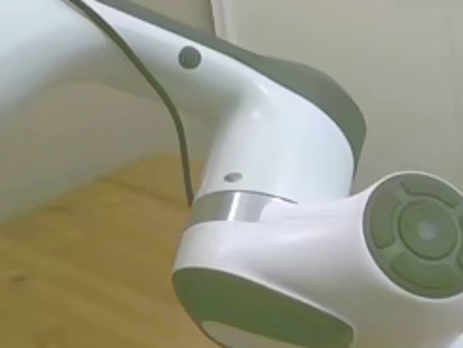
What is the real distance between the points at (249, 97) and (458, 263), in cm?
16.1
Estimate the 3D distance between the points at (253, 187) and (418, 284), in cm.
11.0
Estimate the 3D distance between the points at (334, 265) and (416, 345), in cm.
7.0
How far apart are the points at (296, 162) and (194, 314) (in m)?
0.104
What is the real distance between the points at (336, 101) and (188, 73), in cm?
9.7
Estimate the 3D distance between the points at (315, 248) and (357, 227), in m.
0.026
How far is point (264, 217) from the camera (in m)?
0.412
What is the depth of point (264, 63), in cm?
47.4
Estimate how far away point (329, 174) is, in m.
0.448
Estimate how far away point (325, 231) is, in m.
0.393
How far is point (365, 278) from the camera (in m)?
0.377
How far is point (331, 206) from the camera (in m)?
0.401
